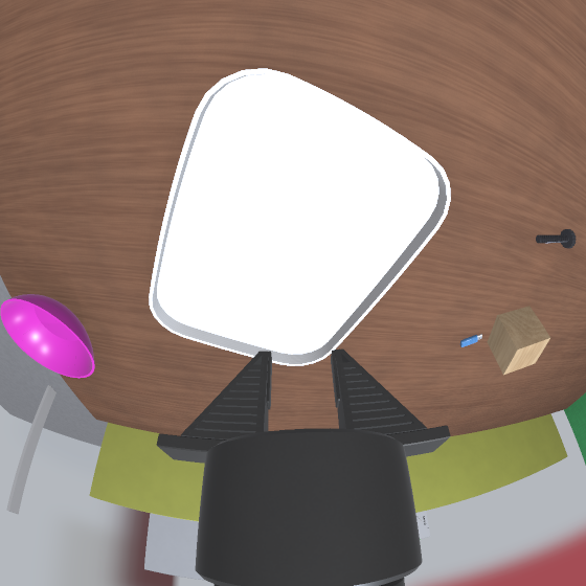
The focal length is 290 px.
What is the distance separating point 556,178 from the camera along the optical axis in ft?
0.547

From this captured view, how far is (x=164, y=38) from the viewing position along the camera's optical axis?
4.44 inches

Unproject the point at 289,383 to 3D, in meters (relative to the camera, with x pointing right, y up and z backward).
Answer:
(-0.004, -0.110, -0.344)

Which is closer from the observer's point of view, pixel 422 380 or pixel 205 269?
pixel 205 269

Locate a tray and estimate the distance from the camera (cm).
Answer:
[288, 219], 19.7 cm

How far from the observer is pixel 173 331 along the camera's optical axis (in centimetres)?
25.4

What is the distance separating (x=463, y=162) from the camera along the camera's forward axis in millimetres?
169

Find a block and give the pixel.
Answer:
(517, 339)

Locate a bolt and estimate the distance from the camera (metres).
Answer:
[564,239], 0.193 metres

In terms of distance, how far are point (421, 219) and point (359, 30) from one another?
136 mm

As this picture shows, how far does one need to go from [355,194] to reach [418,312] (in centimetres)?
14.3

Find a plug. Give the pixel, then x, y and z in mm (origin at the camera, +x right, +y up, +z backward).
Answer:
[470,340], at (207, -55, -297)

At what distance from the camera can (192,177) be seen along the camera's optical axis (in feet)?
0.569

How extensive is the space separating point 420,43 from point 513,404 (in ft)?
2.181

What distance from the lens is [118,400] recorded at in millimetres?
389

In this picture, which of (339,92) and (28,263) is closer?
(339,92)

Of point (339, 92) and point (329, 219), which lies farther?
point (329, 219)

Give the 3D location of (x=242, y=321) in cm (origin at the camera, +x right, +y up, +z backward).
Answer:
(-4.6, -2.6, -26.5)

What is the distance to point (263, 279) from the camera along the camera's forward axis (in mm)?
233

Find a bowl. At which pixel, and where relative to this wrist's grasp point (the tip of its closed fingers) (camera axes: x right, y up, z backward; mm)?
(49, 334), offset (-304, -20, -128)

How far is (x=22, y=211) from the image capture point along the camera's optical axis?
17.4cm

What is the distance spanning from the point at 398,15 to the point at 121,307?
321 millimetres
